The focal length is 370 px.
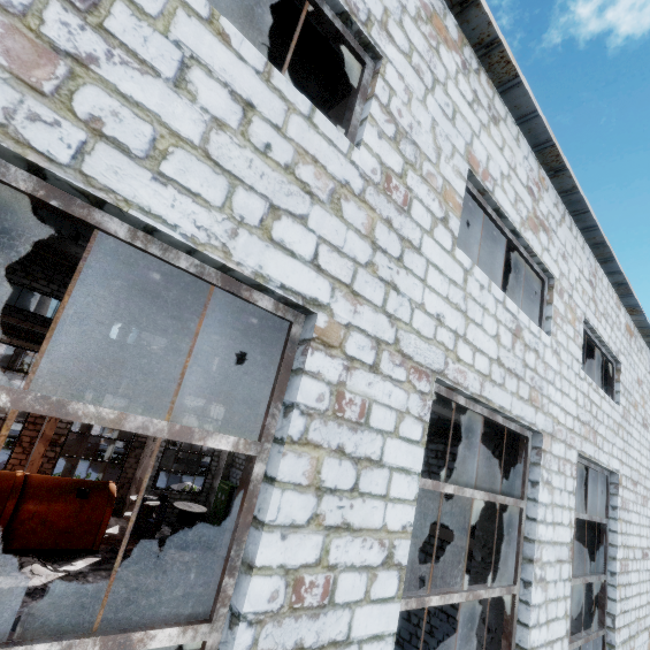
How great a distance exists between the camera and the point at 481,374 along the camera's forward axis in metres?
4.26

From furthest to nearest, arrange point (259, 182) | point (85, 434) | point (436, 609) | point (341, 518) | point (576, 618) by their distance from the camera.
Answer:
point (85, 434) → point (436, 609) → point (576, 618) → point (341, 518) → point (259, 182)

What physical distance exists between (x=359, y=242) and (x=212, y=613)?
2.76m

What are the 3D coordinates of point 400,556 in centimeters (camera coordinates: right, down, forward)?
(65, 198, 308)

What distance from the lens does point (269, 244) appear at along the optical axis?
2.46 m

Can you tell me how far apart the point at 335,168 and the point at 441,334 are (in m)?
1.90

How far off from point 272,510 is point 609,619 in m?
9.10

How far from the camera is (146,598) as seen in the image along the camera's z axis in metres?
10.7

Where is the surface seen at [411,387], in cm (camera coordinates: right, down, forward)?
(78, 58, 336)

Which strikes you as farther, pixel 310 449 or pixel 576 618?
pixel 576 618

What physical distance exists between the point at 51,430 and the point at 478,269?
1813 cm

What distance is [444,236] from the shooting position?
3.94 m

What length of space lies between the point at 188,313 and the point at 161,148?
1809 centimetres

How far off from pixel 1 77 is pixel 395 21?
3411mm

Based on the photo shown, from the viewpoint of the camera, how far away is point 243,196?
7.73 ft

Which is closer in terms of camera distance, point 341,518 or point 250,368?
point 341,518

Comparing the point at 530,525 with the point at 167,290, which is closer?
the point at 167,290

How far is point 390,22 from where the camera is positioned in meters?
3.58

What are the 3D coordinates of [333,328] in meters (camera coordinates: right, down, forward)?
(0.06, 0.03, 2.78)

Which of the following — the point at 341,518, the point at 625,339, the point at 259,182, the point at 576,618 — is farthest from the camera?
the point at 625,339

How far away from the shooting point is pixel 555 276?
6.15 m

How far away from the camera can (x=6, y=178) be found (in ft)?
5.56

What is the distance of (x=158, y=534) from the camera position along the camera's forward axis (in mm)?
16480
